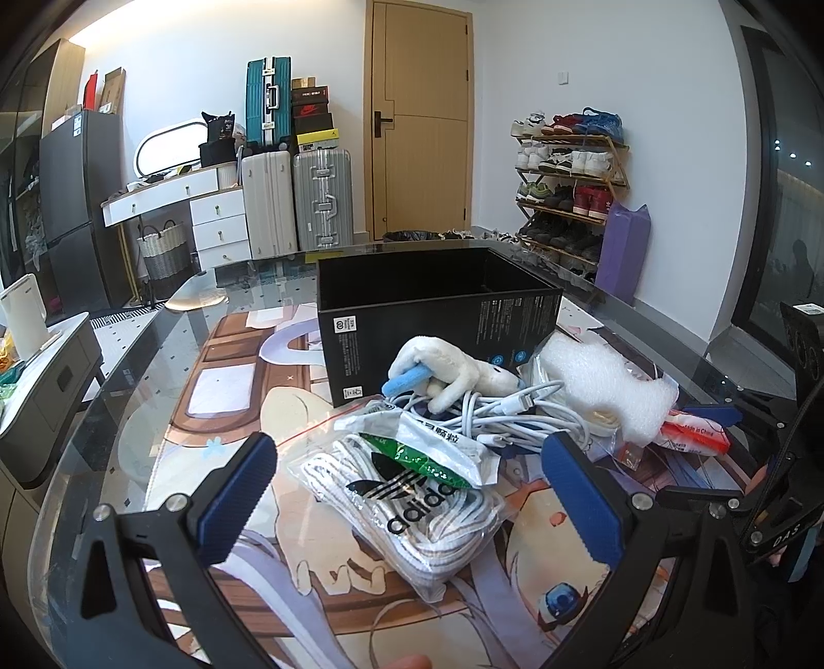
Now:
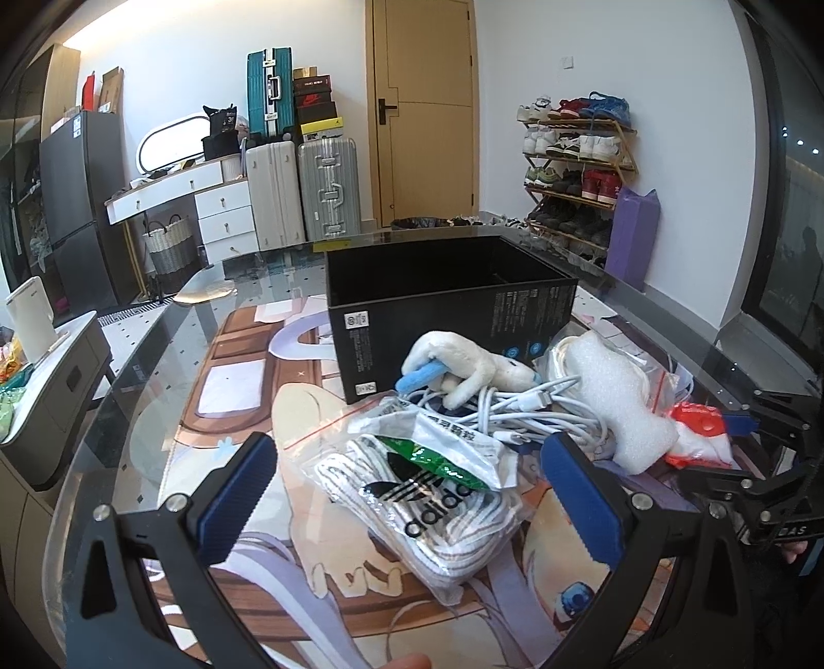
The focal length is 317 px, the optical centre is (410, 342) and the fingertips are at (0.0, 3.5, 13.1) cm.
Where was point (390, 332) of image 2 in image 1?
[377, 338]
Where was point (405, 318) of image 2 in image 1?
[393, 324]
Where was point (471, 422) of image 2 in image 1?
[455, 426]
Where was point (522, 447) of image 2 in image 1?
[505, 450]
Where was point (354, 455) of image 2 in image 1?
[339, 455]
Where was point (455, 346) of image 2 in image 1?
[440, 350]
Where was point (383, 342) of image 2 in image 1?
[370, 348]
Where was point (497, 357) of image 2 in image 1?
[482, 364]
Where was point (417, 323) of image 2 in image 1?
[404, 329]
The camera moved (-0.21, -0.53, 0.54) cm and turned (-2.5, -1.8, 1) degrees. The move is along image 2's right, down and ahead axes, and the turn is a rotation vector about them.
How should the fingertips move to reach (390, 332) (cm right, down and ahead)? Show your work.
Same point in image 1: (377, 338)
Lens distortion: small
Corrected for the turn = (377, 338) rotated by (2.5, 1.8, -1) degrees = (387, 325)
Disparity in y = 325 - 332 = -7 px, too small to triangulate
Depth by eye: about 19.0 cm
Right of the camera = (x - centre x) * depth / focal length = (390 - 410) * 19.0 / 317 = -1.2 cm
Down from the camera = (y - centre y) * depth / focal length = (332 - 342) * 19.0 / 317 = -0.6 cm
Offset = (right, down, depth) - fingertips = (-1.2, -0.6, 19.0) - (0.0, 3.5, 13.1) = (-1.2, -4.1, 5.9) cm
Is that point where the fingertips would close? no
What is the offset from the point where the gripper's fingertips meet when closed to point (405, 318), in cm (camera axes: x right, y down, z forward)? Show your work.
Same point in image 1: (393, 324)
Lens distortion: small
Corrected for the turn = (393, 324) rotated by (2.5, 1.8, -1) degrees = (403, 310)
Disparity in y = 310 - 318 = -8 px, too small to triangulate
Depth by eye: about 18.8 cm
Right of the camera = (x - centre x) * depth / focal length = (405 - 410) * 18.8 / 317 = -0.3 cm
Down from the camera = (y - centre y) * depth / focal length = (318 - 342) * 18.8 / 317 = -1.4 cm
Offset = (right, down, depth) - fingertips = (-0.3, -1.4, 18.8) - (0.0, 3.5, 13.1) = (-0.3, -4.9, 5.7) cm
Is that point where the fingertips would close? no
